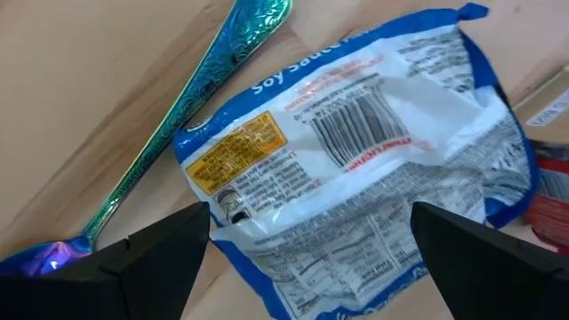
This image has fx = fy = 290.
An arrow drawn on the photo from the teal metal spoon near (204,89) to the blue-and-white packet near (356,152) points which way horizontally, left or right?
right

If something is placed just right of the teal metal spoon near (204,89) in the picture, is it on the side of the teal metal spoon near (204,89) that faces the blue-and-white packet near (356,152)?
yes

